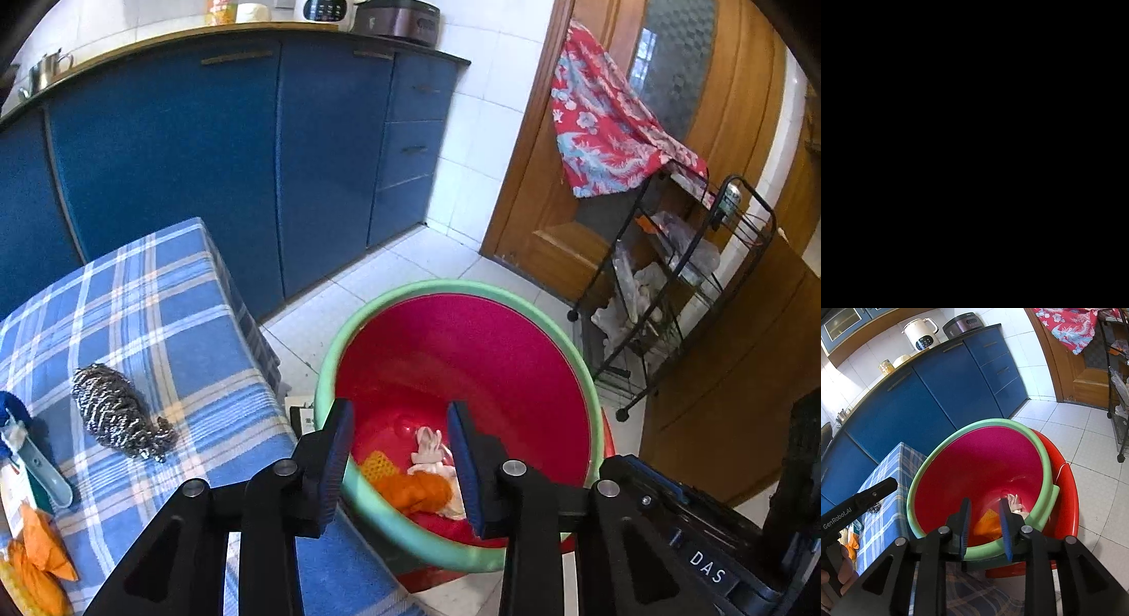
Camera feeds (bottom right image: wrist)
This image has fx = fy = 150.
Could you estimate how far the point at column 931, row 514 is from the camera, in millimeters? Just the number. 265
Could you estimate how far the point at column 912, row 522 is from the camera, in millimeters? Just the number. 191
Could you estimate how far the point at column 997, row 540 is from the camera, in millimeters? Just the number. 142
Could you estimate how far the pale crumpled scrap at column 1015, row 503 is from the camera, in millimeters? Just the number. 378
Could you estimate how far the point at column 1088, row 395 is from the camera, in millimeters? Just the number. 752
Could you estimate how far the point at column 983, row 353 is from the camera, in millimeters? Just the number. 801
